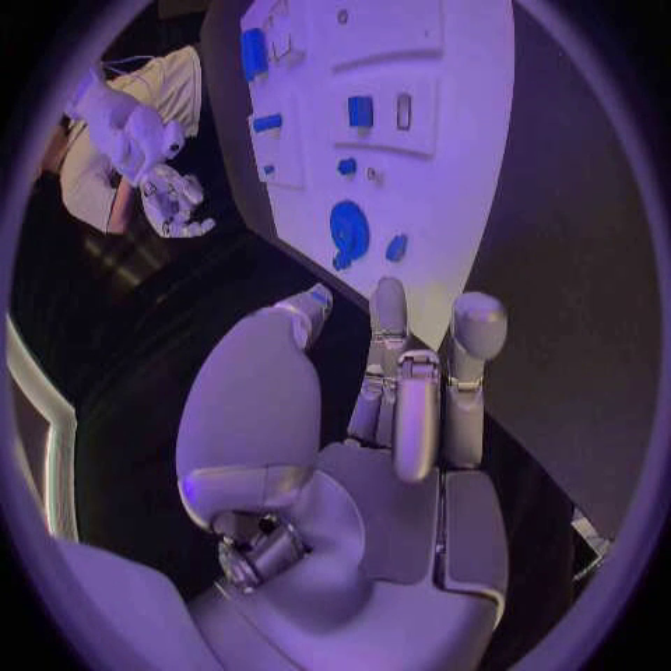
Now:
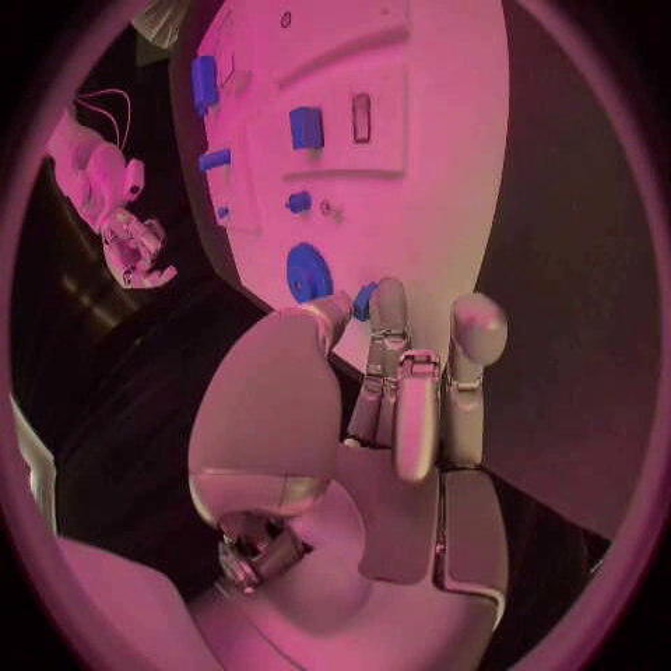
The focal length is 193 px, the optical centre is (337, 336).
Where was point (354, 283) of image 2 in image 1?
[389, 236]
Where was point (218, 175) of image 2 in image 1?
[267, 137]
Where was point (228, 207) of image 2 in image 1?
[274, 165]
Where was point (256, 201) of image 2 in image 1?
[304, 162]
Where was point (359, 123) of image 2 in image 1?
[402, 115]
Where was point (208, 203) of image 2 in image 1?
[252, 160]
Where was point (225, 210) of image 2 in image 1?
[271, 168]
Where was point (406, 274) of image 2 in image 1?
[430, 232]
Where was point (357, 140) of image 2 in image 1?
[399, 127]
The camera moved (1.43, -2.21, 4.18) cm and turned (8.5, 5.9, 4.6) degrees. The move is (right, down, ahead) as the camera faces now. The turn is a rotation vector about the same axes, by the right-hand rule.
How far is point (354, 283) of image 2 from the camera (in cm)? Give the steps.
Match in image 1: (389, 236)
Lens distortion: too large to triangulate
Depth ≈ 16.5 cm
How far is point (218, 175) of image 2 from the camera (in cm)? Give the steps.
Match in image 1: (267, 137)
Lens distortion: too large to triangulate
Depth ≈ 20.8 cm
